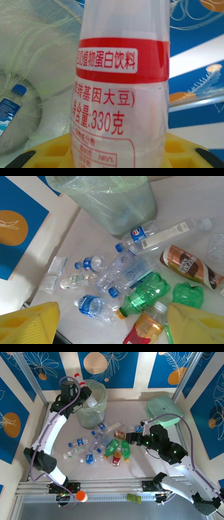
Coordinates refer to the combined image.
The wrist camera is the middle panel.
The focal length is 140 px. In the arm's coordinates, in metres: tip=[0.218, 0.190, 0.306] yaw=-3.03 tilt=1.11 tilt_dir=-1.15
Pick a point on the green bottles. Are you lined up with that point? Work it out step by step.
Green bottles: pixel (148, 293)
Where the gripper would land, going straight down: (180, 334)
Gap right in the image: about -0.045 m
Gap up in the image: about 0.088 m
Image right, in the arm's axes = (cos(yaw), sin(yaw)) = (cos(-3.03), sin(-3.03)) = (-0.994, -0.111)
Image up, in the arm's axes = (-sin(yaw), cos(yaw)) = (0.111, -0.994)
Move = gap right * image right + gap up * image up = -0.045 * (-0.994, -0.111) + 0.088 * (0.111, -0.994) = (0.054, -0.082) m
Goal = tip + move = (0.218, 0.190) + (0.054, -0.082) = (0.272, 0.108) m
Distance to move = sqrt(0.054^2 + (-0.082)^2) = 0.098 m
Lined up (within 0.02 m)? 0.098 >= 0.02, so no
